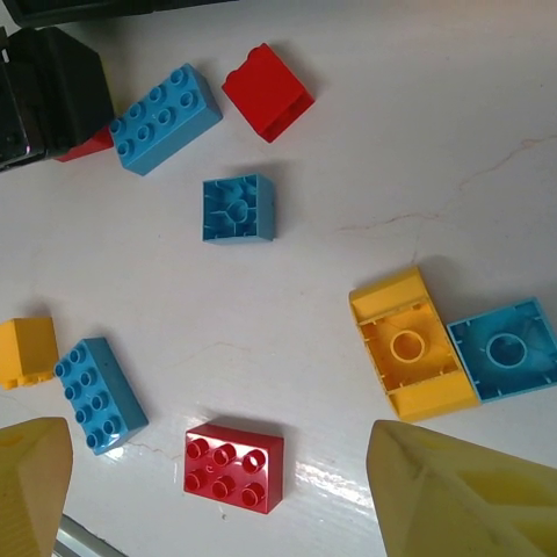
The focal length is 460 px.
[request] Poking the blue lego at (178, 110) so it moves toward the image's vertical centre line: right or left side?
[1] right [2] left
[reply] [2] left
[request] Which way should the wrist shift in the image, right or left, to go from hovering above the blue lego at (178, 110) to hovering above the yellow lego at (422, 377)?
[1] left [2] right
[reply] [2] right
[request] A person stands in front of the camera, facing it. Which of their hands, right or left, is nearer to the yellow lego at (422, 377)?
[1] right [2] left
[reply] [2] left
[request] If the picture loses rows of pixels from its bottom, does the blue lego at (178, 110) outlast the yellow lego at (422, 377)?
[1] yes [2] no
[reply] [1] yes
